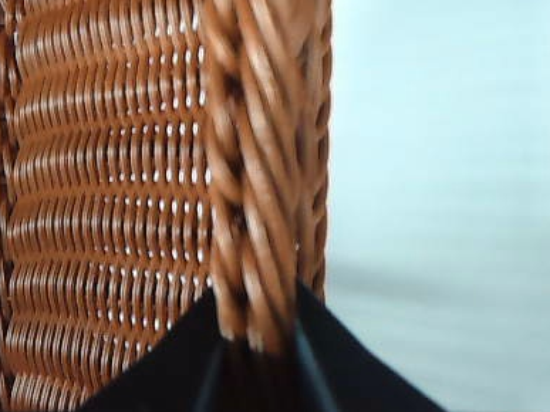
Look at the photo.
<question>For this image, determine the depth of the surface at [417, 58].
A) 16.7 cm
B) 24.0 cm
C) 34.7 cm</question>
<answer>C)</answer>
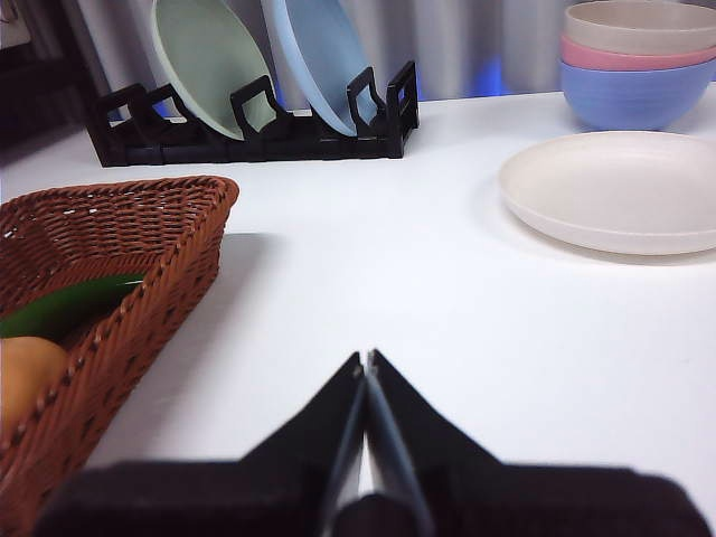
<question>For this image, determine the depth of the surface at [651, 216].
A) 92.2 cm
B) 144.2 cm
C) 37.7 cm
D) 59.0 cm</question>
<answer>C)</answer>
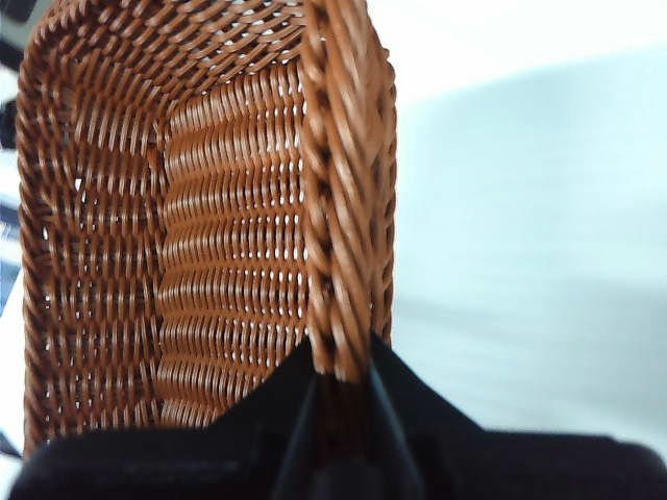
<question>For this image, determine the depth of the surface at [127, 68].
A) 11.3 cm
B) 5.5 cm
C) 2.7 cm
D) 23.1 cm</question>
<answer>D)</answer>
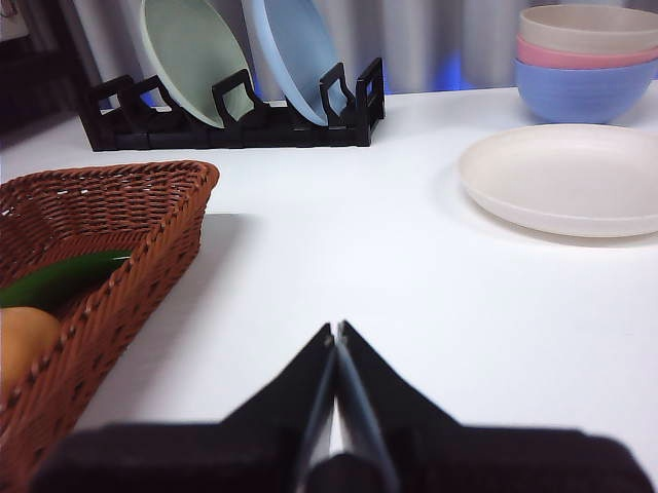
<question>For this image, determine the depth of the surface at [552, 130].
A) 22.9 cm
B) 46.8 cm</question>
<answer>B)</answer>
